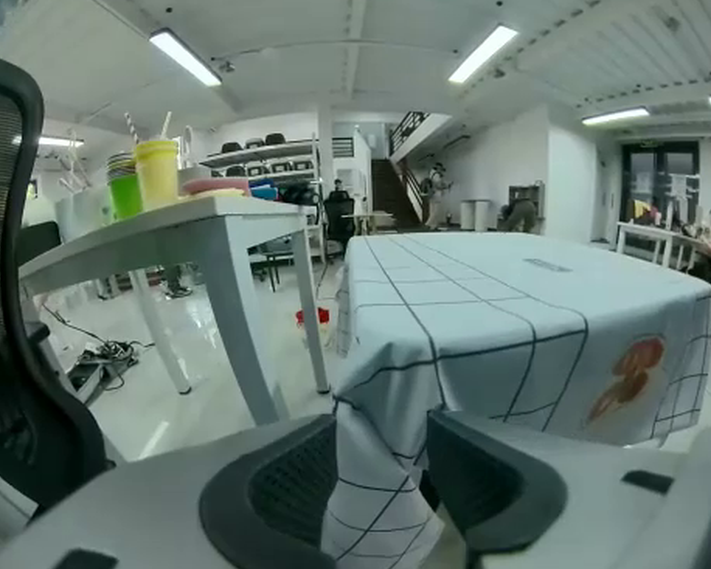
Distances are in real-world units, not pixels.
1. Distance, the spot at (328, 123) to the spot at (562, 171)?
4.34 m
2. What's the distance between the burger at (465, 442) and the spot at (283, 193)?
not in the image
3. Distance of the spot at (475, 123) from the lens?
4.52 m
4. What's the depth to the white work desk at (201, 227)?
0.28 m
